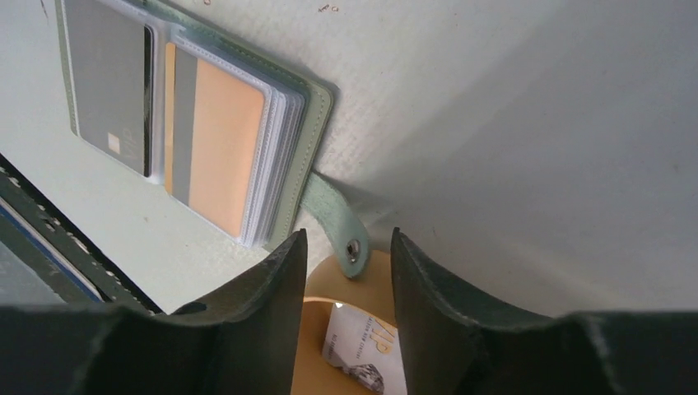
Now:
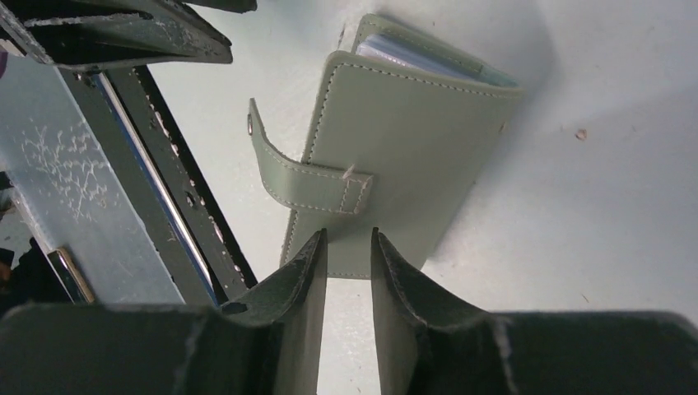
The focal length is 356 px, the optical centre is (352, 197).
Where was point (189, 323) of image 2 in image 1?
on the gripper
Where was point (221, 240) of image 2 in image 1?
[86, 252]
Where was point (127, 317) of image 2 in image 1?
on the gripper
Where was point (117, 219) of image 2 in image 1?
[17, 279]
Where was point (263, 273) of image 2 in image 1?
[127, 267]
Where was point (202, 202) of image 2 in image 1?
[56, 222]
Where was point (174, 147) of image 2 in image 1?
[13, 180]
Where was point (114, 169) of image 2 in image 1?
out of view
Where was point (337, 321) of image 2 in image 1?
[191, 282]
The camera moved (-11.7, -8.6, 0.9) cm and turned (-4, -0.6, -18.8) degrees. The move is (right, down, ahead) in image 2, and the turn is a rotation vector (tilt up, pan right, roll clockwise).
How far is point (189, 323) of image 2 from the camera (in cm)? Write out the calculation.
In image 1: it moves with the camera, so can't triangulate
Estimated depth ≈ 3.4 cm
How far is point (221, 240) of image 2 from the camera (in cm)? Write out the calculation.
In image 1: (86, 252)
Lens distortion: small
With the camera's turn undone = (86, 252) rotated by (4, 0.6, 18.8) degrees = (92, 140)
Disparity in x = 92 − 221 = -129 px
Pixels from centre = 92 − 352 = -260 px
Depth = (focal length × move right − pixels from centre × move ahead) ÷ disparity = (356 × (-11.7) − (-260) × 0.9) ÷ (-129) = (-4165.2 − (-234)) ÷ (-129) = -3931.2 ÷ (-129) = 30.5 cm
